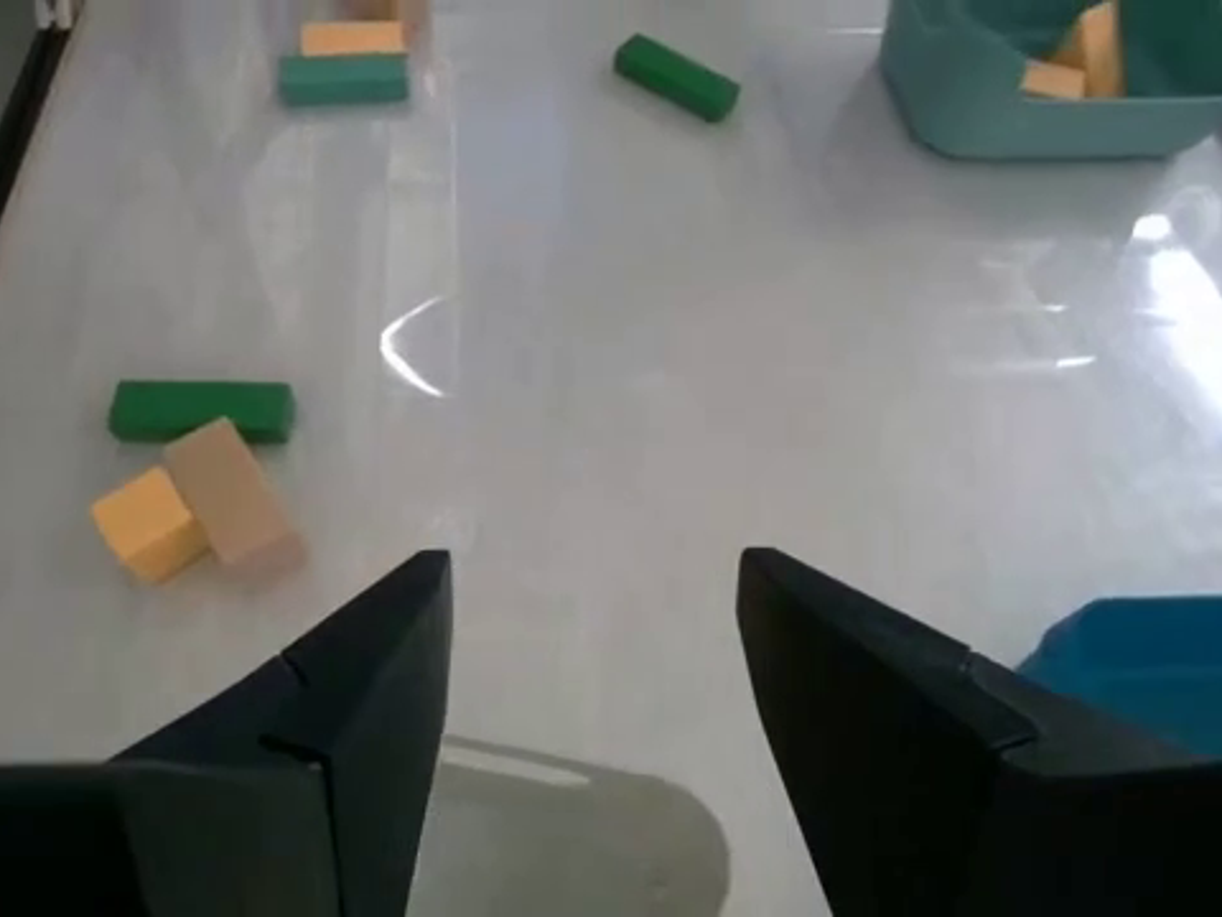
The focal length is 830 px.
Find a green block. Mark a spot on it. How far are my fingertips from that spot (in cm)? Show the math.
Where the fingertips would meet: at (616, 592), depth ≈ 10.9 cm
Green block: at (653, 64), depth ≈ 48.4 cm
Forward = object depth − fingertip depth = 48.4 − 10.9 = 37.5 cm
Right of the fingertips ≈ 5.8 cm
Down from the fingertips ≈ -24.5 cm
Distance = √(forward² + right² + down²) = √(37.5² + 5.8² + (-24.5)²) = 45.2 cm
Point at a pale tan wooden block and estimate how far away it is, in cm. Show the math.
Position in the image: (329, 39)
Edge pixels: (301, 40), (402, 35)
Span in the image = √((402 − 301)² + (40 − 35)²) = 101 px
True span ≈ 5.9 cm
Distance = focal length × true span / span in the image = 830 × 5.9 / 101 = 48.5 cm
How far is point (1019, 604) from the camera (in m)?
0.34
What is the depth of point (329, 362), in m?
0.39
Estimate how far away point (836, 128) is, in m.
0.48
